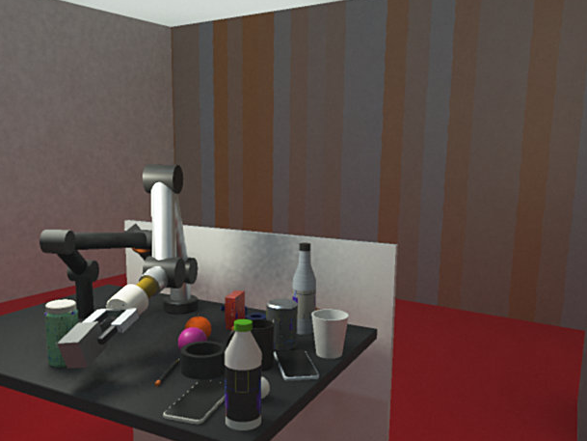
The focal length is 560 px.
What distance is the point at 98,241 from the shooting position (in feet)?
4.495

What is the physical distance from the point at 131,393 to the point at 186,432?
0.190 meters

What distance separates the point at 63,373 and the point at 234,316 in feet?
1.475

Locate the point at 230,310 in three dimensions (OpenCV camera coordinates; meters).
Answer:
(-0.164, 0.234, 1.442)

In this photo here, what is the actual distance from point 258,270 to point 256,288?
0.189 feet

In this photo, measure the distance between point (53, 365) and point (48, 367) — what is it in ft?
0.057

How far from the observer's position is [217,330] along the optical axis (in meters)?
1.440

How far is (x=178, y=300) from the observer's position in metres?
1.585

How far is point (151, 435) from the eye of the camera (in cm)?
203.8

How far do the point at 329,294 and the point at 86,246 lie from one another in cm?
70.1

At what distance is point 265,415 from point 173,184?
26.72 inches

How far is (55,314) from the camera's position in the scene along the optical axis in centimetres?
116.1

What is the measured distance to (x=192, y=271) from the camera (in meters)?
1.586

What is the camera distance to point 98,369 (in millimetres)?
1176

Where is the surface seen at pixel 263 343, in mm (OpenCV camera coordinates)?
(-64, 261, 1174)

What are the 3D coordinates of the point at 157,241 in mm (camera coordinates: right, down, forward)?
(-338, 53, 1374)

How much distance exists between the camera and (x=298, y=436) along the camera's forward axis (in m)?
1.752

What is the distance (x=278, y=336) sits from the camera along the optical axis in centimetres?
129.3
